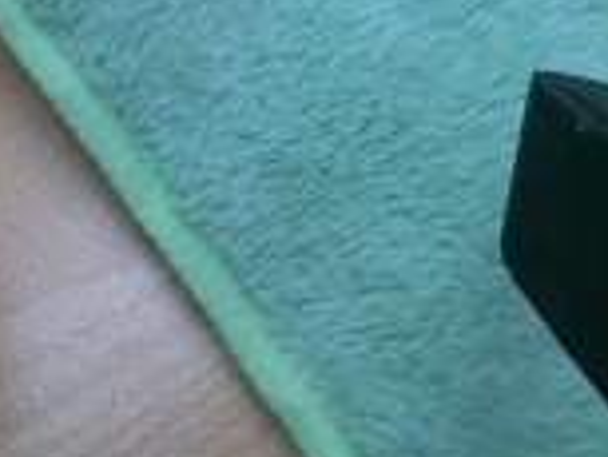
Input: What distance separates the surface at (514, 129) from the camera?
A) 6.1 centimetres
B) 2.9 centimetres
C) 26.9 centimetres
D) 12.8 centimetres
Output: D) 12.8 centimetres
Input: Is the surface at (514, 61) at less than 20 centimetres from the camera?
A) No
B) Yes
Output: B) Yes
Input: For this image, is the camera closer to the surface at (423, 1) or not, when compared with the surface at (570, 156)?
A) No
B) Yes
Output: A) No
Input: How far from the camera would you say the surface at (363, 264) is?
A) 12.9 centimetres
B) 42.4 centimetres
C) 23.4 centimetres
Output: A) 12.9 centimetres
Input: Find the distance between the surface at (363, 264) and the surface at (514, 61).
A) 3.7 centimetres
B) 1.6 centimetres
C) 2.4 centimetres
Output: A) 3.7 centimetres
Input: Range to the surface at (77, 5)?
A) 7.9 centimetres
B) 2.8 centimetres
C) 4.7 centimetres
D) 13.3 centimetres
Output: D) 13.3 centimetres
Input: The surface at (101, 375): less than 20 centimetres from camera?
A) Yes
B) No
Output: A) Yes
